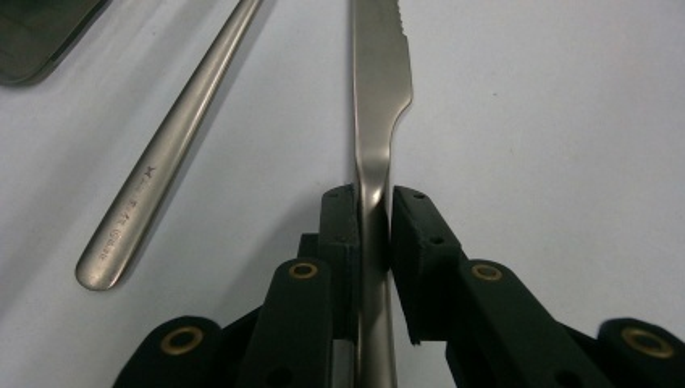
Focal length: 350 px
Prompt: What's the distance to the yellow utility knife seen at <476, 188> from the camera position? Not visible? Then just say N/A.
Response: N/A

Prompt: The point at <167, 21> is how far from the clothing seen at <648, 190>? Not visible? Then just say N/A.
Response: N/A

Prompt: Measure the point at <226, 60> to the point at <456, 178>, straight line.
Response: Roughly 8.7 cm.

Prompt: how about the serrated steel table knife seen at <380, 97>, is it farther than 5 cm from the camera
True or false? Not visible? Then just say N/A.
Response: true

